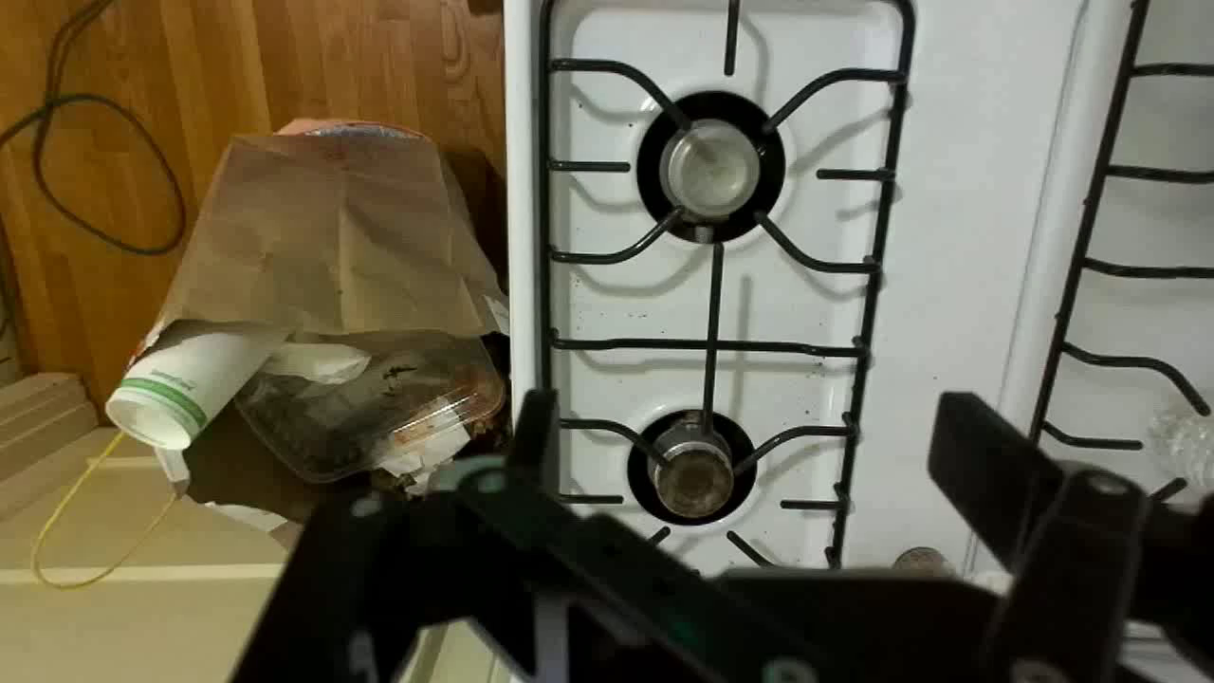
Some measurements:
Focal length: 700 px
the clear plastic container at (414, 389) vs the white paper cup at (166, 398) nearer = white paper cup
